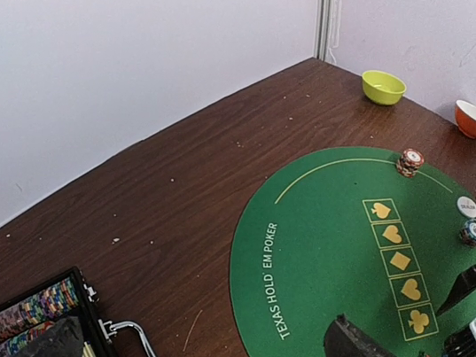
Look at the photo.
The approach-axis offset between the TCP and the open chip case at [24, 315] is 13.8 centimetres.
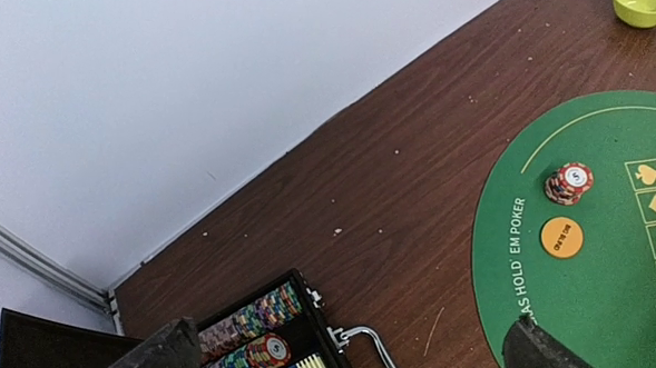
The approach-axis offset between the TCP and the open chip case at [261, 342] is 17.2 centimetres.
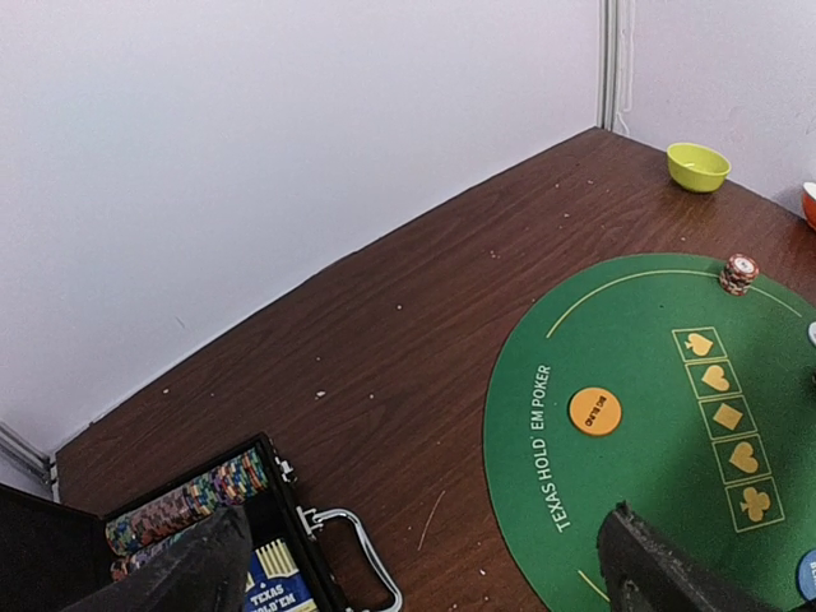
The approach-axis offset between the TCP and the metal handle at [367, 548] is 13.7 centimetres.
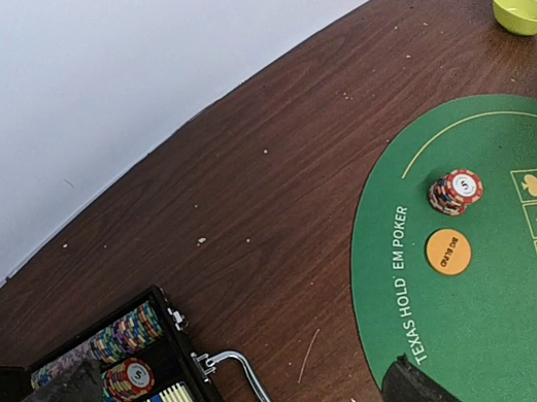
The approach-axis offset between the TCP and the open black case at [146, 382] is 14.0 centimetres.
